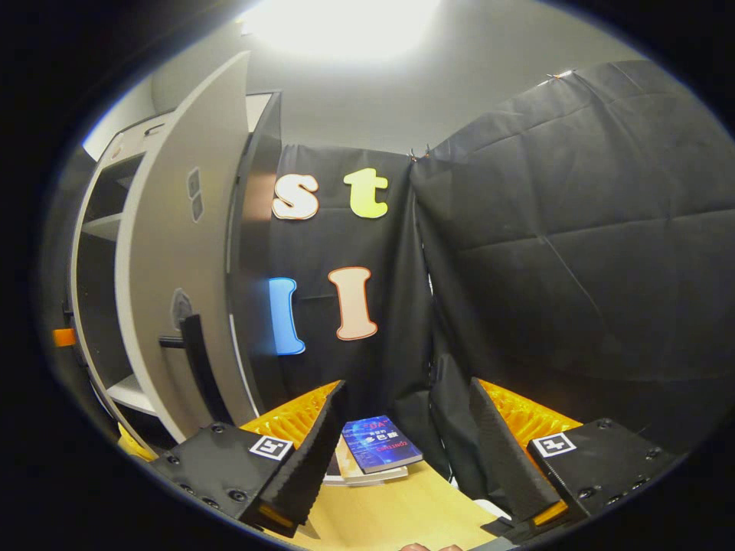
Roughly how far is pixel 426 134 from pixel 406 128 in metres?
0.12

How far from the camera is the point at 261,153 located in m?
0.38

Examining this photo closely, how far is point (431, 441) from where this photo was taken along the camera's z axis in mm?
762

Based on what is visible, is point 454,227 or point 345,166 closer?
point 454,227

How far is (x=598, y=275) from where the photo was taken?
343 mm

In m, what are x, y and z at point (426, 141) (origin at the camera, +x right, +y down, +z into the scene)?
(0.287, -0.842, 1.134)

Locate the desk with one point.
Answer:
[406,513]

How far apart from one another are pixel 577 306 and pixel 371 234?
0.79 m

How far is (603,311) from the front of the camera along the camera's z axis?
0.33 metres

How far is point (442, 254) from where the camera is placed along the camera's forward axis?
0.84m

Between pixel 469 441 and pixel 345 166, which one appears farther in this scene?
pixel 345 166

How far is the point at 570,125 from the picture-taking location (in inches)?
14.04

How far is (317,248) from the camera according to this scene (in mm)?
888

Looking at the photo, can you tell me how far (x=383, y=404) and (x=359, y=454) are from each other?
46.4 centimetres

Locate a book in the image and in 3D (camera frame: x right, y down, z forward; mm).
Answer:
(380,444), at (10, 500, 501)

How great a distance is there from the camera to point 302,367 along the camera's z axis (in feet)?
2.64

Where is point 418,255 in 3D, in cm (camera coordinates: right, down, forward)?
(20.3, -9.0, 96.7)

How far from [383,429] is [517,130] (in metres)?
1.10
